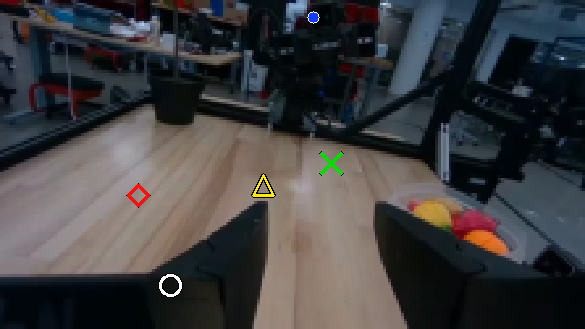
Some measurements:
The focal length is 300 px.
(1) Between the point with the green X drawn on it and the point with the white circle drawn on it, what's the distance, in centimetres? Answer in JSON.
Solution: {"value_cm": 62.0}
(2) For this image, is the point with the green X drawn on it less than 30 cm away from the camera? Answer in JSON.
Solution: {"value": false}
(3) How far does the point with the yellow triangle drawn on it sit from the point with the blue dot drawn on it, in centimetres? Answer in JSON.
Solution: {"value_cm": 33.7}
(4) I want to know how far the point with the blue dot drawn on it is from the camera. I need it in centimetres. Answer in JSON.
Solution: {"value_cm": 56.5}
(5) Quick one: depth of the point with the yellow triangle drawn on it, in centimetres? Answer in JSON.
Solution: {"value_cm": 49.4}
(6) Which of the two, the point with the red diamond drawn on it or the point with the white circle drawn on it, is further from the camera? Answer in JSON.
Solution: {"value": "point with the red diamond drawn on it"}
